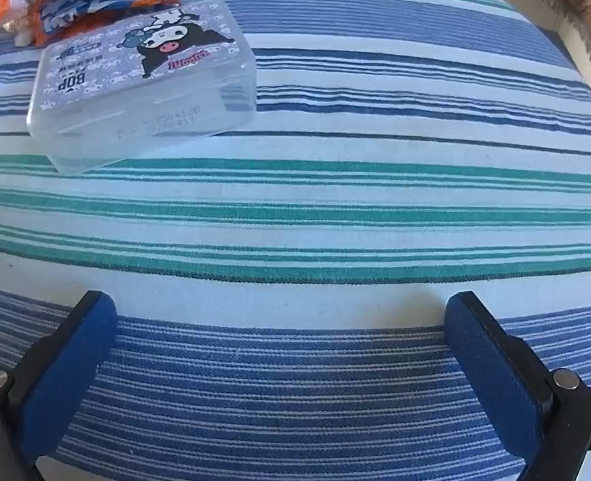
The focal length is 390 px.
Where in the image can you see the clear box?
(145, 77)

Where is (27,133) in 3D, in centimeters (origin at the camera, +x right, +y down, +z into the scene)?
(-12.0, -4.3, 13.8)

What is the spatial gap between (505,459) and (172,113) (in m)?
0.156

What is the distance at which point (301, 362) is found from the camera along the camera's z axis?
0.335 feet

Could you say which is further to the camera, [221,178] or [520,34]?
[520,34]

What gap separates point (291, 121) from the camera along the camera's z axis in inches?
5.58

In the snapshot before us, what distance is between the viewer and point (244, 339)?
0.343 ft

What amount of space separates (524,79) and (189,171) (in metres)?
0.170

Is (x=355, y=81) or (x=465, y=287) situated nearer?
(x=465, y=287)

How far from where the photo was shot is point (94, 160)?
0.129 metres

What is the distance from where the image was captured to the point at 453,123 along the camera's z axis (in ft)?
0.472

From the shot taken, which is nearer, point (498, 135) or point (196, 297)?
point (196, 297)

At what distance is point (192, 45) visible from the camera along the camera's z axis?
0.121 m

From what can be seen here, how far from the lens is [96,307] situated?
93mm

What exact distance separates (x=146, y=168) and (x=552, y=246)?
0.151 m

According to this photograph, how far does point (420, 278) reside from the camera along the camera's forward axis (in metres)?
0.114

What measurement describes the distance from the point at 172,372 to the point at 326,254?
0.057 metres

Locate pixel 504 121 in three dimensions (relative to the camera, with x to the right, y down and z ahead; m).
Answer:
(0.093, -0.049, 0.146)
